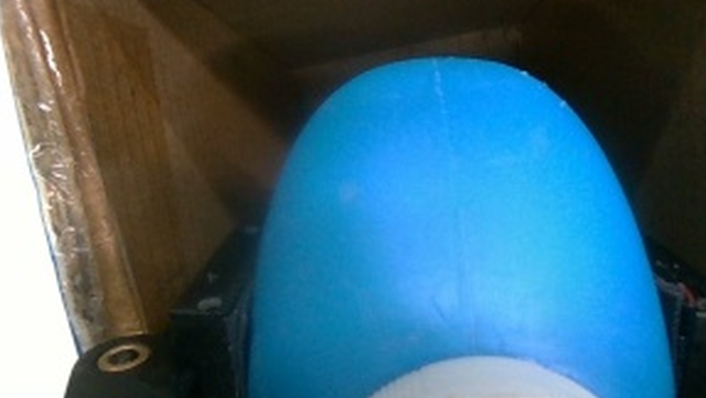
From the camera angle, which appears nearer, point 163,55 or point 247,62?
point 163,55

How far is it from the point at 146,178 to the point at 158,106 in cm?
1.4

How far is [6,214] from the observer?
25.9cm

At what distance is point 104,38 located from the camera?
76mm

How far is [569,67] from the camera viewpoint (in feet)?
0.49

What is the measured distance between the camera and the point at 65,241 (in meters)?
0.07

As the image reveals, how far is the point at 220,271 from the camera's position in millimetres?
79

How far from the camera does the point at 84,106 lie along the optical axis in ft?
0.23

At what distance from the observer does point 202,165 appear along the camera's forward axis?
10.3 centimetres

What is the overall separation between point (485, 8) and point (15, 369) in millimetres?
270

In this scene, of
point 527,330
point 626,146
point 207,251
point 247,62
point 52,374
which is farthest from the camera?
point 52,374

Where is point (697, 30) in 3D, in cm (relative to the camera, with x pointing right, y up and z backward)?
(5.8, 2.8, -8.7)

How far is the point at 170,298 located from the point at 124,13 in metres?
0.04

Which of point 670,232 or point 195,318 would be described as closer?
point 195,318

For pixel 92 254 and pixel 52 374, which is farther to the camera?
pixel 52 374

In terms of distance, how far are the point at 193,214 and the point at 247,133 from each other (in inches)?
1.72

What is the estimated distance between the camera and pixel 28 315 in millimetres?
262

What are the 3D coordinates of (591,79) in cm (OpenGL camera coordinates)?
(6.1, 3.0, -13.4)

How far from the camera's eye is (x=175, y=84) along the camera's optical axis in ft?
0.32

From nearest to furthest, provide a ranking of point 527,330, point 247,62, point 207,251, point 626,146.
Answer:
point 527,330 → point 207,251 → point 626,146 → point 247,62

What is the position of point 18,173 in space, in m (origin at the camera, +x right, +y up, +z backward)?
(-0.155, 0.012, -0.256)

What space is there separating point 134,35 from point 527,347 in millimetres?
72
